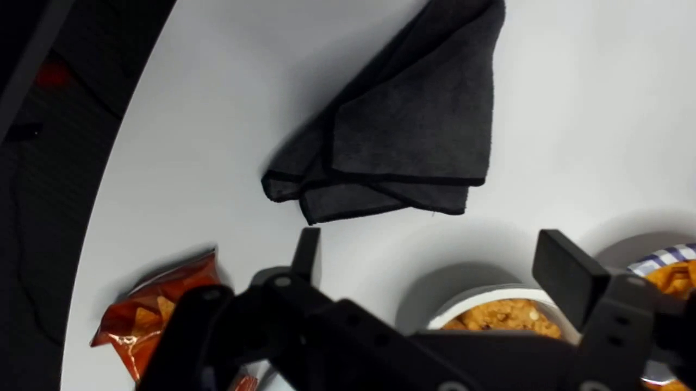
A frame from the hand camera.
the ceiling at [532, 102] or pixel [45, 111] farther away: ceiling not found
distance from pixel [196, 67] to pixel [207, 230]: 128 mm
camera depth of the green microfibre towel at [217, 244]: green microfibre towel not visible
pixel [404, 210] distance from viewpoint: 322 mm
